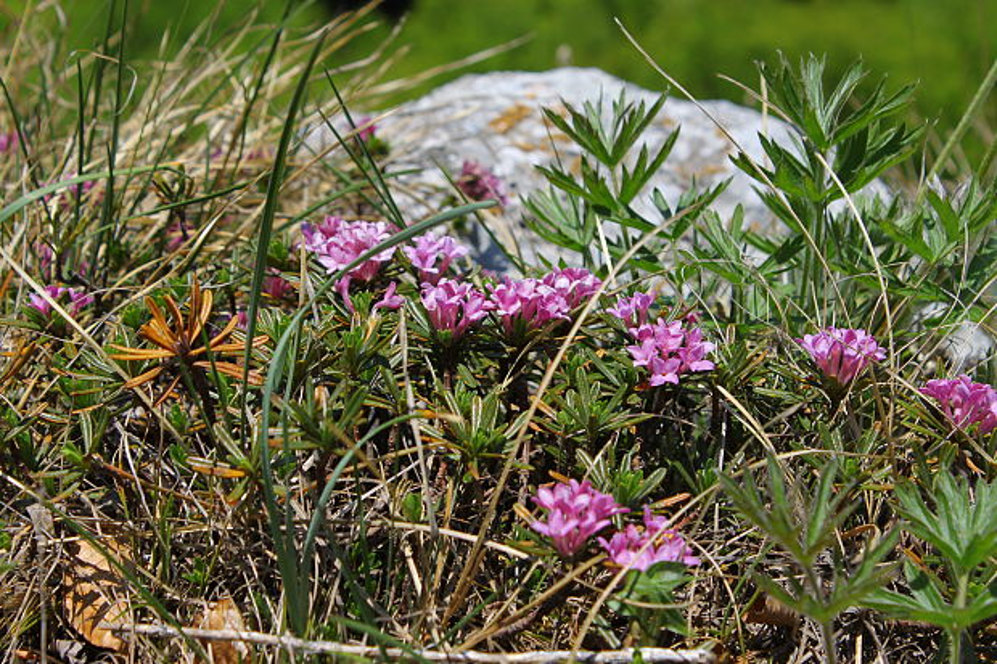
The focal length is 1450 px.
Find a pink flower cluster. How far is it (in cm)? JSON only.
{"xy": [595, 516], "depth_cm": 48.7}
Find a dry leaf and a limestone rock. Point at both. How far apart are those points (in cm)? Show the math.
Dry leaf: pixel (95, 592), depth ≈ 53.2 cm
Limestone rock: pixel (531, 140), depth ≈ 88.6 cm
Difference across the image ≈ 27.1 cm
Depth difference = 88.6 - 53.2 = 35.4 cm
Total distance = sqrt(difference across the image^2 + depth difference^2) = sqrt(27.1^2 + 35.4^2) = 44.6 cm
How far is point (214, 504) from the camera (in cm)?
54.0
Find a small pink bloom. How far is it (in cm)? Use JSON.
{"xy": [542, 298], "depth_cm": 54.8}
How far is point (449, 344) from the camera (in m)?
0.551
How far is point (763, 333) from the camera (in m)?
0.593
